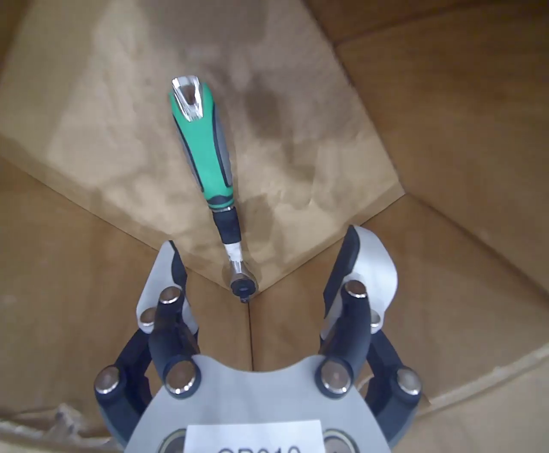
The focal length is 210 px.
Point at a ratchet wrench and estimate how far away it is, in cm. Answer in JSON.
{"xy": [205, 155], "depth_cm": 13.6}
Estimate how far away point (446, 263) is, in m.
0.137
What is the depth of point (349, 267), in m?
0.087
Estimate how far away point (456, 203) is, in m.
0.135
